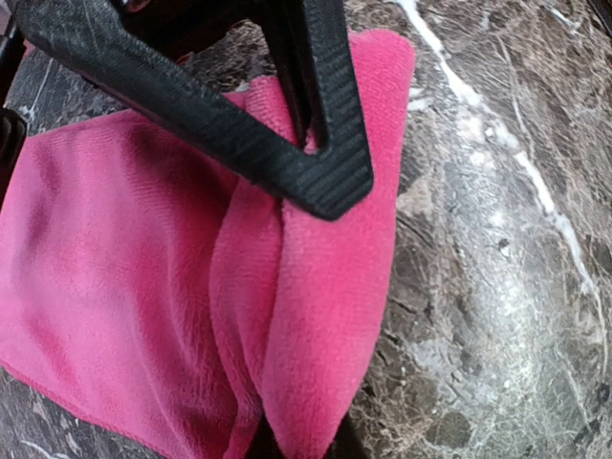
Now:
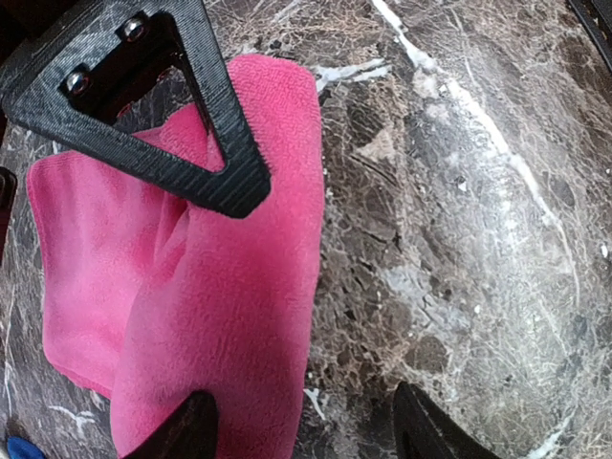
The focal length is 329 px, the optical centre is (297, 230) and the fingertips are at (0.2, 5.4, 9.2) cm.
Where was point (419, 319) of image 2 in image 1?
[445, 396]
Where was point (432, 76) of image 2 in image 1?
[478, 116]
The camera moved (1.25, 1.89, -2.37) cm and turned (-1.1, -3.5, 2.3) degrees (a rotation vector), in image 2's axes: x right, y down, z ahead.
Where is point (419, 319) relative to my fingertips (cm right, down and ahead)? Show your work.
Same point in image 1: (445, 396)
Lens distortion: too large to triangulate
Depth by eye ≈ 11.7 cm
Right of the camera ≈ 4.6 cm
Down from the camera ≈ 3.4 cm
Offset = (right, down, depth) − fingertips = (4.6, 3.4, 11.7) − (0.2, 5.4, 9.2) = (4.4, -2.0, 2.5) cm
Would closing now pinch that exact spot? no
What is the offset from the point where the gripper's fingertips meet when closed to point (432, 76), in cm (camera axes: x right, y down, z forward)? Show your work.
Same point in image 1: (478, 116)
Lens distortion: too large to triangulate
Depth by eye ≈ 11.9 cm
Right of the camera ≈ 5.6 cm
Down from the camera ≈ -6.4 cm
Offset = (right, down, depth) − fingertips = (5.6, -6.4, 11.9) − (0.2, 5.4, 9.2) = (5.4, -11.8, 2.7) cm
Would closing now pinch that exact spot? no
